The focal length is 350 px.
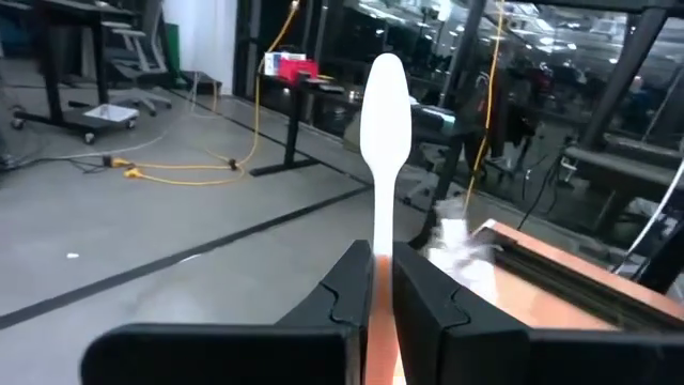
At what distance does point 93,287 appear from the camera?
1.44 meters

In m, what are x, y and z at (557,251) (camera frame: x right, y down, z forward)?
(0.394, 0.104, 0.638)

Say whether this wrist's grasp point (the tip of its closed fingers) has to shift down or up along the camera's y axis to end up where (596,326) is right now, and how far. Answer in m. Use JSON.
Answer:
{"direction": "down", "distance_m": 0.157}

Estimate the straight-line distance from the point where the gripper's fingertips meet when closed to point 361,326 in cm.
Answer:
5.1

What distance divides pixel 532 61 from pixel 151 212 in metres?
3.24

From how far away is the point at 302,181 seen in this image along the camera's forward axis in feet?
9.40

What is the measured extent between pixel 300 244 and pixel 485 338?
6.693 feet

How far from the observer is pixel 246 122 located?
13.167 feet

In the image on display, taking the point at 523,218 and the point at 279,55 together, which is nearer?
the point at 279,55

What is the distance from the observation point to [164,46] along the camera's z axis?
386.6cm

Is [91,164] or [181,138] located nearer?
[91,164]

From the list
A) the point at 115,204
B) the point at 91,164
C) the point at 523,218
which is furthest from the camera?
the point at 523,218

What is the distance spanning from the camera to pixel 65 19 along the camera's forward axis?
8.079 ft

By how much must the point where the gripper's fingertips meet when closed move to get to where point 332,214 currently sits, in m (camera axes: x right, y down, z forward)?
(-0.097, 0.111, 2.351)

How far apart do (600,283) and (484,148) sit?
1881 millimetres

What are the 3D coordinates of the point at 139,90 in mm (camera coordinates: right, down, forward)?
(-2239, -1150, 3732)

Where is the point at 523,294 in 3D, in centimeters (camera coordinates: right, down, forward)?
(25.8, 14.3, 49.7)

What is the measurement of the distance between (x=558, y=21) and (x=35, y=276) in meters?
3.84

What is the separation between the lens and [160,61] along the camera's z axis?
3526 millimetres

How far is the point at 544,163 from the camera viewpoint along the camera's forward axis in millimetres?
3238

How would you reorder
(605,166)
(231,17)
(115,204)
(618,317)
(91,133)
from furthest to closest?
(231,17) → (91,133) → (115,204) → (605,166) → (618,317)

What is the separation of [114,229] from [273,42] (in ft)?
11.71

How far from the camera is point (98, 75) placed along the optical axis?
9.577ft

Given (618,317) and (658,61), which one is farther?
(658,61)

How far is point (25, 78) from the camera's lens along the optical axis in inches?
130.80

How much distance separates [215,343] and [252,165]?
118.64 inches

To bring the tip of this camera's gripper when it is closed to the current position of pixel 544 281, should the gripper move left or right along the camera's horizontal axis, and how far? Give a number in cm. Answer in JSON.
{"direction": "right", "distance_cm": 29.5}
